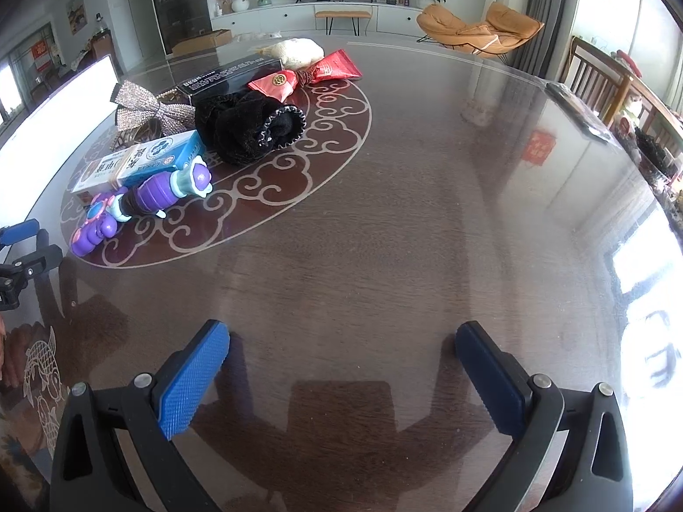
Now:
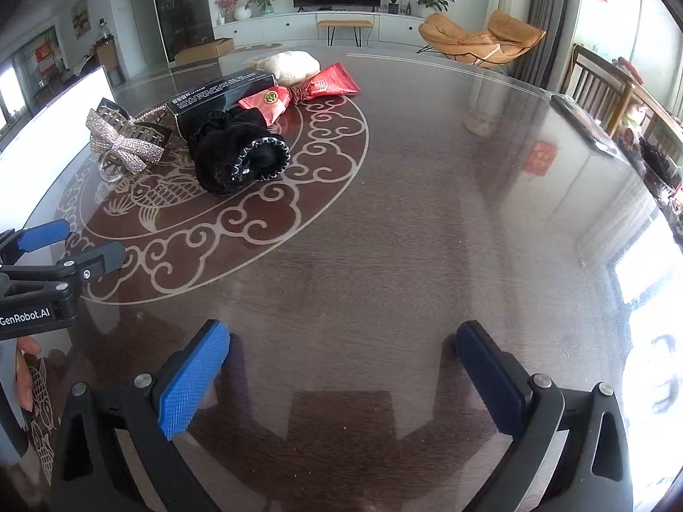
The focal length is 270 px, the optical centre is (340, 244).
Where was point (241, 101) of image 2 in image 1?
[250, 83]
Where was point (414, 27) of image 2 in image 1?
[412, 17]
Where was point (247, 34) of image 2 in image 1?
[245, 25]
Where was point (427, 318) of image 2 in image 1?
[430, 267]
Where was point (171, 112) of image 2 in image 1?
[184, 93]
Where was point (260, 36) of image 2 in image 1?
[258, 27]
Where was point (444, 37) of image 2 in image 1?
[442, 28]
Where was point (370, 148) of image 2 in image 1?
[373, 125]
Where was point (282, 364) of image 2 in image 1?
[298, 309]
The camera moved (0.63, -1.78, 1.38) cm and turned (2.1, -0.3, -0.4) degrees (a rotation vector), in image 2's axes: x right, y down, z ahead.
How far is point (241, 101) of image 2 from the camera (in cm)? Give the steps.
In image 1: (250, 83)
Lens distortion: too large to triangulate
Depth by eye ~ 21.4 cm
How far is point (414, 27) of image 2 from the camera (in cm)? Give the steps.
In image 1: (412, 17)
Lens distortion: too large to triangulate
Depth by eye ~ 185.1 cm
